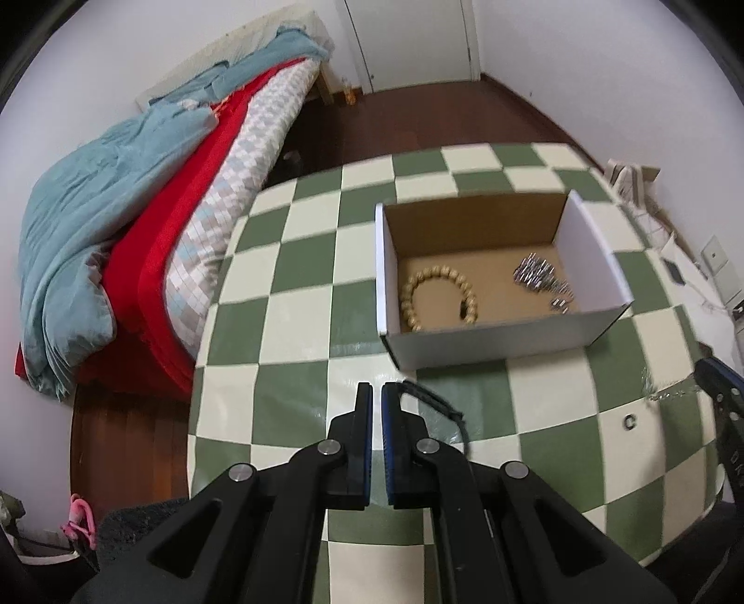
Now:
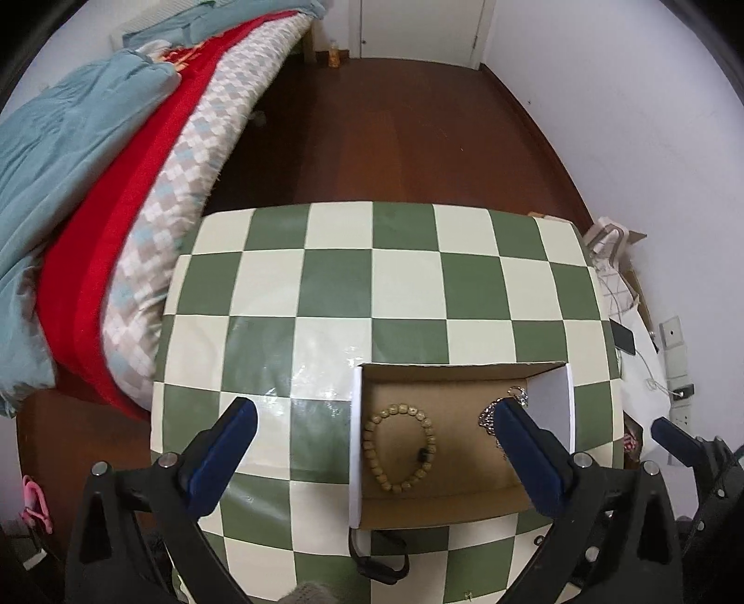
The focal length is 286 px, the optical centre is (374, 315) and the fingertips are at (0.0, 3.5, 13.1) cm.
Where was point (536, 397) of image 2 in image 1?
[566, 253]
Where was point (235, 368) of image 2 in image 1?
[284, 275]
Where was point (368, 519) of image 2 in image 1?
[403, 342]
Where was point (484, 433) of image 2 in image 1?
[521, 289]
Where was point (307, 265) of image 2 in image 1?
[344, 199]
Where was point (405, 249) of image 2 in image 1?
[422, 174]
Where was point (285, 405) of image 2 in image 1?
[327, 290]
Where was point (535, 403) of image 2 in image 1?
[568, 260]
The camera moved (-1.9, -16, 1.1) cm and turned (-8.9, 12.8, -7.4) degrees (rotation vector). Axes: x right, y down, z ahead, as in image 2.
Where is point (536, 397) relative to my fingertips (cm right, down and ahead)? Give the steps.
In image 1: (566, 253)
Lens distortion: too large to triangulate
Depth by eye ≈ 24.0 cm
Right of the camera ≈ 15.9 cm
Down from the camera ≈ 8.0 cm
From the fingertips = (right, down, depth) - fingertips = (15.9, 8.0, 24.0) - (0.0, 3.5, 13.1) = (15.9, 4.5, 10.9) cm
Would closing now pinch that exact spot? no
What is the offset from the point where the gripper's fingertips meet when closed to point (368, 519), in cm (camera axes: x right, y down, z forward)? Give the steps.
In image 1: (403, 342)
Lens distortion: too large to triangulate
Depth by eye ≈ 17.1 cm
Right of the camera ≈ -0.4 cm
Down from the camera ≈ 15.0 cm
From the fingertips = (right, down, depth) - fingertips = (-0.4, 15.0, 17.1) - (0.0, 3.5, 13.1) = (-0.4, 11.5, 4.0) cm
Would closing now pinch that exact spot? no
